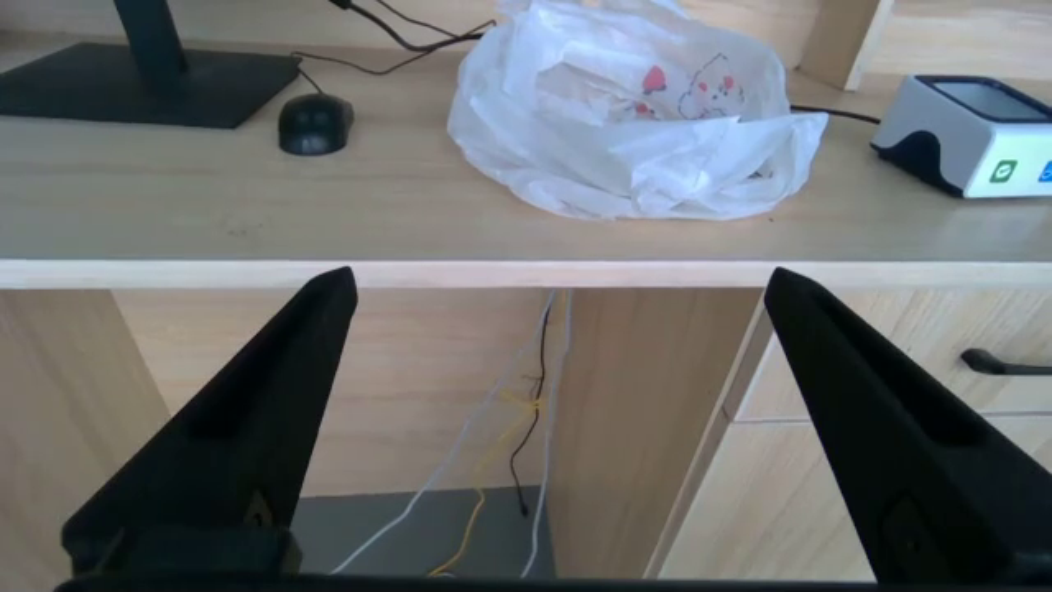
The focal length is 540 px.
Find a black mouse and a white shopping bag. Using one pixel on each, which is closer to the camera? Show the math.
Black mouse: at (313, 122), depth ~ 41.1 cm
White shopping bag: at (633, 107), depth ~ 52.6 cm
Depths: 41.1 < 52.6
Closer to the camera: black mouse
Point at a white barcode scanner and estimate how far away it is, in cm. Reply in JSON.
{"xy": [970, 135], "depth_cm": 40.6}
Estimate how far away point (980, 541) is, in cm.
6.8
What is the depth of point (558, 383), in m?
0.980
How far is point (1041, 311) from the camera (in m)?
0.380
